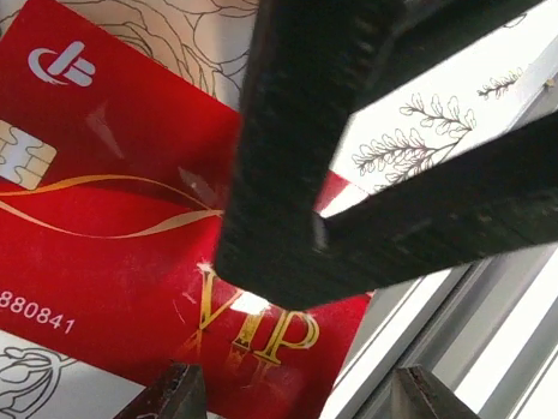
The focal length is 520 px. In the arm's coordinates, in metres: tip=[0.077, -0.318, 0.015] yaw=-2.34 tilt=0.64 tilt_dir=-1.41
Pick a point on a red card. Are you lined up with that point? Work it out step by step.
Red card: at (49, 228)
Going straight down, the gripper lands at: (280, 380)
Offset right in the picture ≈ -0.043 m
Offset up in the picture ≈ 0.031 m
Picture right, in the arm's axes = (cos(yaw), sin(yaw)) = (cos(-2.34), sin(-2.34)) = (-0.696, -0.718)
Picture up, in the arm's axes = (-sin(yaw), cos(yaw)) = (0.718, -0.696)
Move = offset right · picture right + offset up · picture up = -0.043 · (-0.696, -0.718) + 0.031 · (0.718, -0.696) = (0.052, 0.009) m
Goal = tip + move = (0.077, -0.318) + (0.052, 0.009) = (0.129, -0.309) m
Distance to move = √(0.052² + 0.009²) = 0.053 m
Lined up (within 0.02 m)? 0.053 ≥ 0.02, so no
